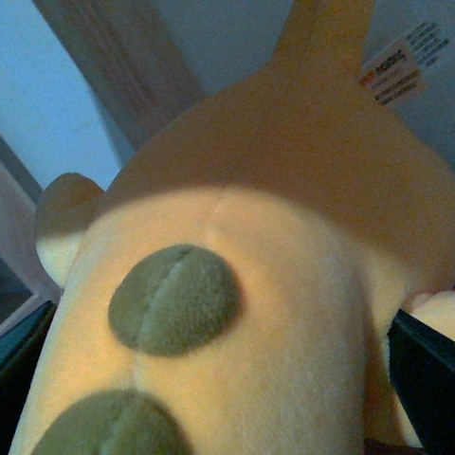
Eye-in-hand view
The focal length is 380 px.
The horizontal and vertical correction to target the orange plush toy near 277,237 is 1.1 cm to the right and 3.2 cm up.
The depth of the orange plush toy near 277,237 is 7.3 cm.
